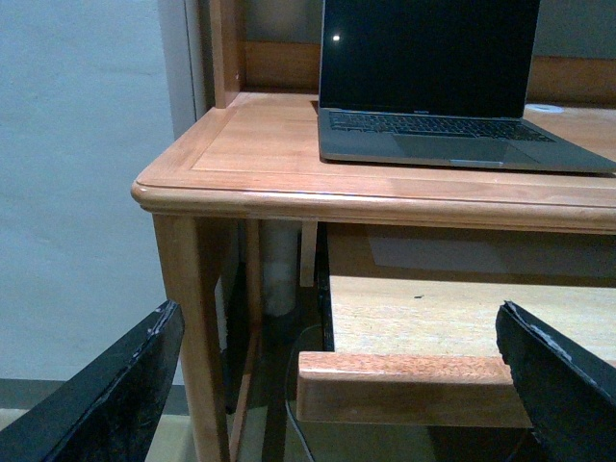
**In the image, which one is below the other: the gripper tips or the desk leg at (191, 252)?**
the gripper tips

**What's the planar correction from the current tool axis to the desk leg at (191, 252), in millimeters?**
left by 118, then down by 124

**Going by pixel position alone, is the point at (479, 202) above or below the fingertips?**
above

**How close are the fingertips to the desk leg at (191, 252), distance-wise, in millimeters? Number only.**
284

